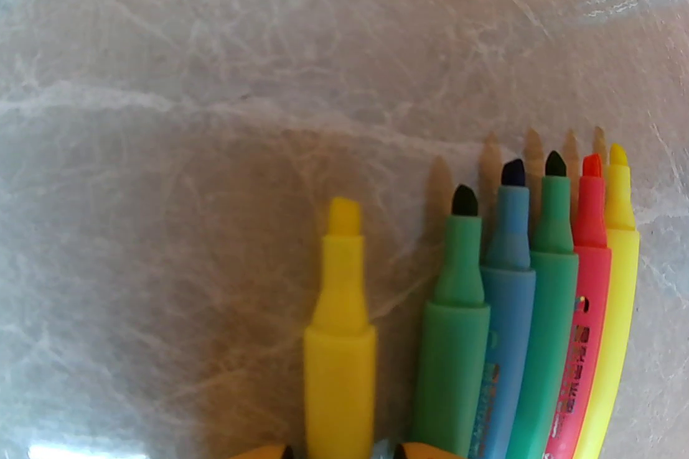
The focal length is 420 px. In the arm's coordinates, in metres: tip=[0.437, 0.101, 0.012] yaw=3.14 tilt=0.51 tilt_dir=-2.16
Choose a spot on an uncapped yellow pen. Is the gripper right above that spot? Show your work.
Uncapped yellow pen: at (338, 334)
Spot straight below the gripper: (343, 449)
Error right in the picture ~ -0.003 m
Error up in the picture ~ 0.031 m
Picture right, in the arm's axes = (cos(yaw), sin(yaw)) = (cos(3.14), sin(3.14)) = (-1.000, 0.002)
Picture up, in the arm's axes = (-sin(yaw), cos(yaw)) = (-0.002, -1.000)
Move = error right * picture right + error up * picture up = -0.003 * (-1.000, 0.002) + 0.031 * (-0.002, -1.000) = (0.003, -0.031) m
Goal = tip + move = (0.437, 0.101) + (0.003, -0.031) = (0.440, 0.070) m
Length of the move = sqrt(0.003**2 + (-0.031)**2) = 0.031 m
Lined up (within 0.02 m)? 0.031 >= 0.02, so no
